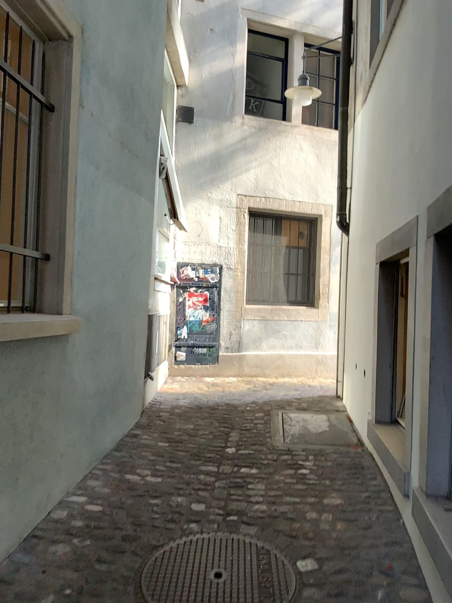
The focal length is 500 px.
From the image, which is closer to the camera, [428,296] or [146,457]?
[428,296]

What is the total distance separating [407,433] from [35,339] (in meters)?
1.87

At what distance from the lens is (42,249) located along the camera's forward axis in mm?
2668

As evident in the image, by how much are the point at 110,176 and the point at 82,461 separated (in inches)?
73.6

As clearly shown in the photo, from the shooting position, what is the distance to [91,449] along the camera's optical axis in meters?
3.31

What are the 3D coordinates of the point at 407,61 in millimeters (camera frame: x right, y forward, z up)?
(1040, 2904, 1375)

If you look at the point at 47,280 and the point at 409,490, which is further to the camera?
the point at 47,280

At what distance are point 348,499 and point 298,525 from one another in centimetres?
43

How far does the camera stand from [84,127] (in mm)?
2957

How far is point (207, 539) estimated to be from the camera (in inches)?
99.3

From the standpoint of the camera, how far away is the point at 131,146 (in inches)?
152

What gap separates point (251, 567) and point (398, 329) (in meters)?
1.77

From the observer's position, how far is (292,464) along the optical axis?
11.6ft

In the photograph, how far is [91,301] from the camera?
3.17 metres

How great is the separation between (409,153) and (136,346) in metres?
2.64

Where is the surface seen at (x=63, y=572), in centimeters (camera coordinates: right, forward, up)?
(-71, 219, -119)

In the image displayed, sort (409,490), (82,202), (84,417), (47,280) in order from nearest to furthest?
(409,490)
(47,280)
(82,202)
(84,417)

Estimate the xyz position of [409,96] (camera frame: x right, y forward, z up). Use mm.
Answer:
(1005, 2770, 1118)

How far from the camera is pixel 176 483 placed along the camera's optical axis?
3.17m

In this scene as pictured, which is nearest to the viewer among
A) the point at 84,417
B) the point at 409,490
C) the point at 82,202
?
the point at 409,490

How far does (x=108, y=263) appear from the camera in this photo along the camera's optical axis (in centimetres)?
345

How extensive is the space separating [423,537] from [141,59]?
13.1ft
